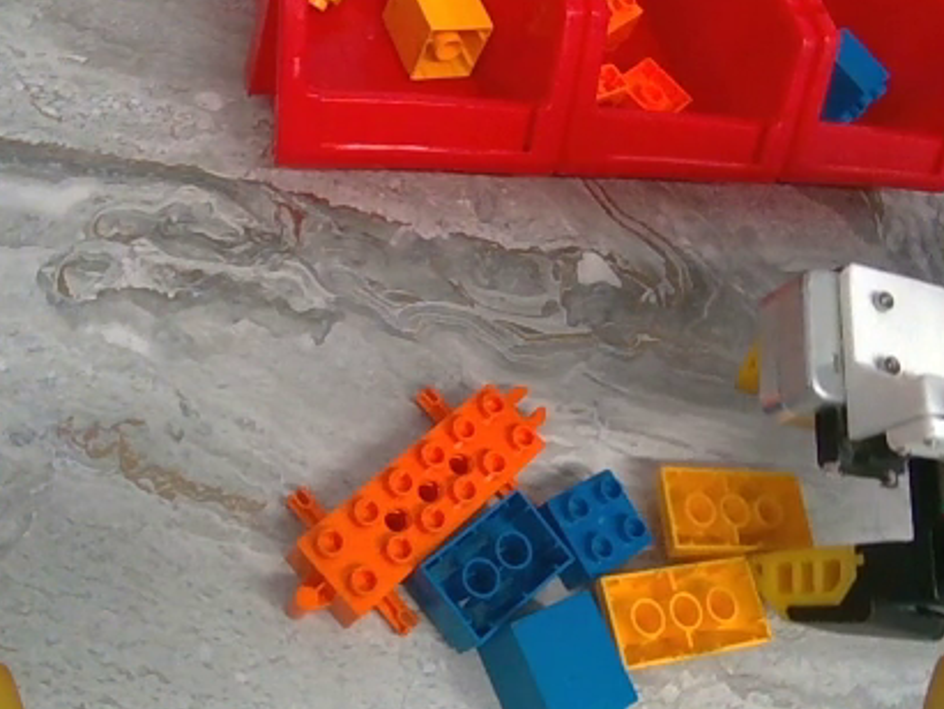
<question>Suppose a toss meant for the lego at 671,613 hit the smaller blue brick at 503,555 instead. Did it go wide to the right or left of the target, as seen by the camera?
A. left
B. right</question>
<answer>A.</answer>
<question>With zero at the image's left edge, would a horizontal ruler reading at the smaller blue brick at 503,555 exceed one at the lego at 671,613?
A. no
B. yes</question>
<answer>A.</answer>
